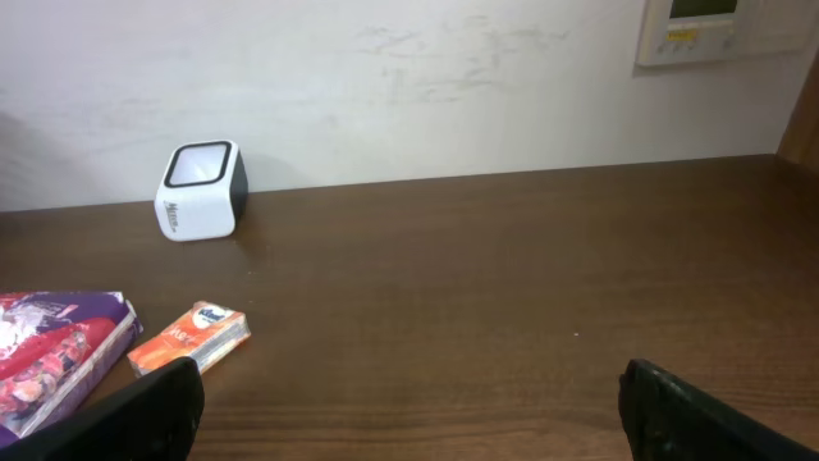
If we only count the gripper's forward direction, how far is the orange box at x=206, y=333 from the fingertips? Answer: 18.9 centimeters
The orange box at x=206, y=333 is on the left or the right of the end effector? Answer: left
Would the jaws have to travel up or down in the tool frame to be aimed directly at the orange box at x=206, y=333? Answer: down
